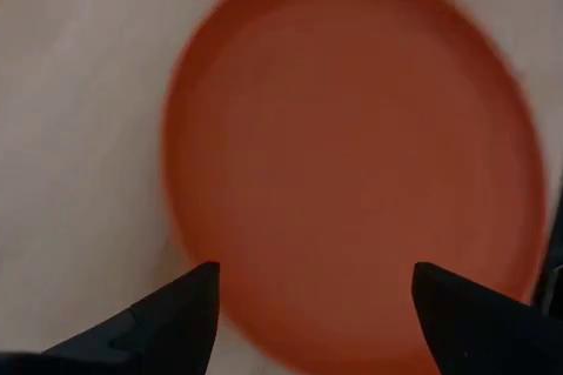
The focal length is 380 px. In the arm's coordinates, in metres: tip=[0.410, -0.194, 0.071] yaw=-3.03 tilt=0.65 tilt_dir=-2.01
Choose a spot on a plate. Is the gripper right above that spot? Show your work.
Plate: at (356, 178)
Going straight down, the gripper lands at: (261, 284)
Error right in the image ≈ 0.048 m
Error up in the image ≈ 0.052 m
Image right, in the arm's axes = (cos(yaw), sin(yaw)) = (cos(-3.03), sin(-3.03)) = (-0.994, -0.111)
Image up, in the arm's axes = (-sin(yaw), cos(yaw)) = (0.111, -0.994)
Move = error right × image right + error up × image up = 0.048 × (-0.994, -0.111) + 0.052 × (0.111, -0.994) = (-0.042, -0.057) m
Goal = tip + move = (0.410, -0.194) + (-0.042, -0.057) = (0.368, -0.251) m
Distance to move = √((-0.042)² + (-0.057)²) = 0.071 m
Lined up (within 0.02 m)? 0.071 ≥ 0.02, so no
